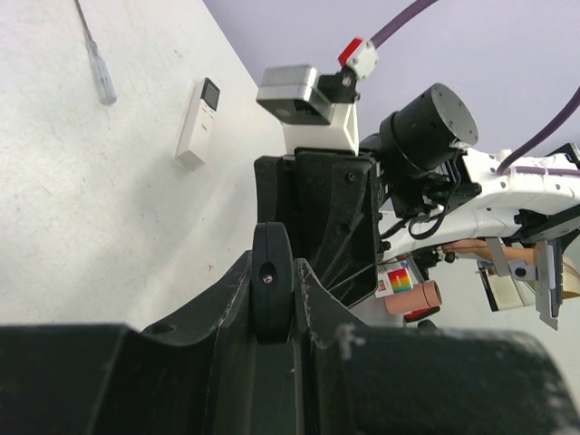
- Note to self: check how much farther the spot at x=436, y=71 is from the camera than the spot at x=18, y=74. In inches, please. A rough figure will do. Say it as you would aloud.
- fourteen inches
